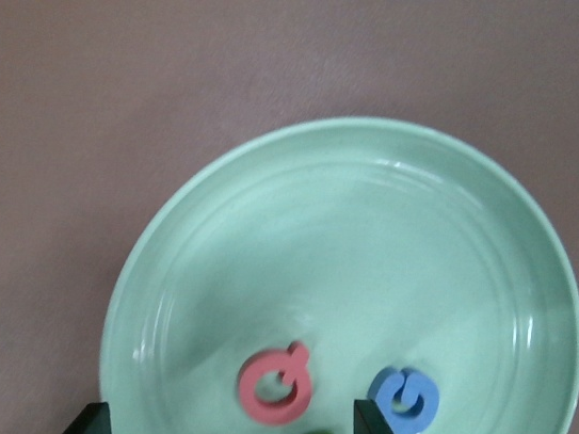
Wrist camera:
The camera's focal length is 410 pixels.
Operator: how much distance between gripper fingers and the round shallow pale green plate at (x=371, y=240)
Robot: About 9.2 centimeters straight-line.
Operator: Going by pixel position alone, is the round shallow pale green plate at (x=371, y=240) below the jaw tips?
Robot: No.
